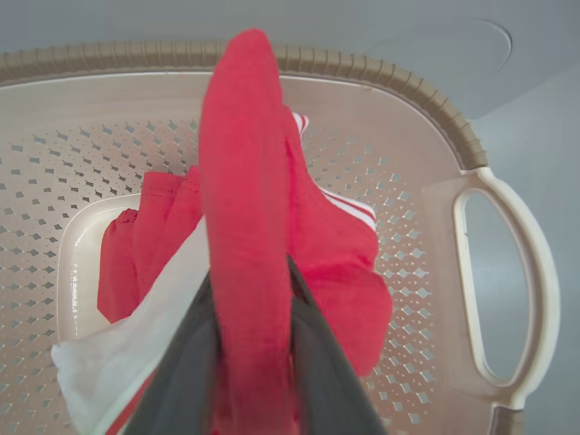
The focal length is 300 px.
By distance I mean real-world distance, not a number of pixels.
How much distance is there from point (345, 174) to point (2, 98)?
0.17 m

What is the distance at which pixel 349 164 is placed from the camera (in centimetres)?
17.4

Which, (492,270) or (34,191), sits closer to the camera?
(34,191)

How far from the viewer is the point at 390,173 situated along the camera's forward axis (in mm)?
160

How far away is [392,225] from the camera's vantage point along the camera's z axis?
0.17 metres

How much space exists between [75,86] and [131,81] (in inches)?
0.95

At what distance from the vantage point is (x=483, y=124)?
330mm

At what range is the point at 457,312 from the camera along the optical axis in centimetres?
14.3

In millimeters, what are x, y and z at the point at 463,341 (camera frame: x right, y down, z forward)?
(77, 56, 139)

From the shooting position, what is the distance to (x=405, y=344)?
0.555 feet

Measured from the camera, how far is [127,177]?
193 mm

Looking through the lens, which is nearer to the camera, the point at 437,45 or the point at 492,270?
the point at 437,45

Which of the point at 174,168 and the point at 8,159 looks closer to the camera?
the point at 8,159

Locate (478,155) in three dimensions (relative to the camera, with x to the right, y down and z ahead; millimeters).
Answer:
(77, -25, 128)

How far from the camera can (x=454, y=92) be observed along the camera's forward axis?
240 millimetres

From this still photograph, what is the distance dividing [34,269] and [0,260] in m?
0.03

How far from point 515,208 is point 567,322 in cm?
29.3

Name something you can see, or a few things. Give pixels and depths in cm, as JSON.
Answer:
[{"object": "handle", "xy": [507, 290], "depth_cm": 30.2}]
